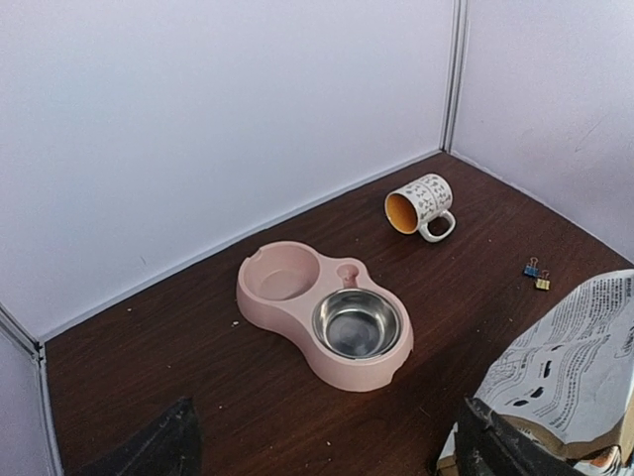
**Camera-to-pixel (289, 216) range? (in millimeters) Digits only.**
709

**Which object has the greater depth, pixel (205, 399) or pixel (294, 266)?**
pixel (294, 266)

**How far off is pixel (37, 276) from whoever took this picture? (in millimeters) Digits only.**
437

